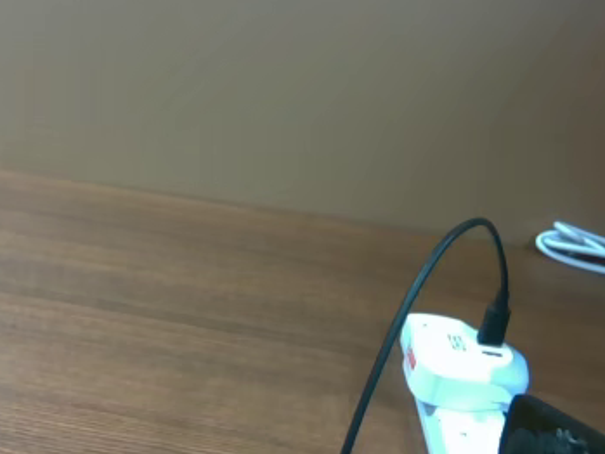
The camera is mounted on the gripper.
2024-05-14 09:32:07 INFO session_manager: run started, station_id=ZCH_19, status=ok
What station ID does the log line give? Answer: The station ID is ZCH_19.
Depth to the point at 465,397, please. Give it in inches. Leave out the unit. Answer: 13.8
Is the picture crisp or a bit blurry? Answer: A bit blurry
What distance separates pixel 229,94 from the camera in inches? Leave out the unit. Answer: 22.6
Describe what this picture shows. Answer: A black cable is plugged into a white charger or adapter on a brown wood-grain surface, with a coiled white cable at the right and part of a dark object at the bottom edge.
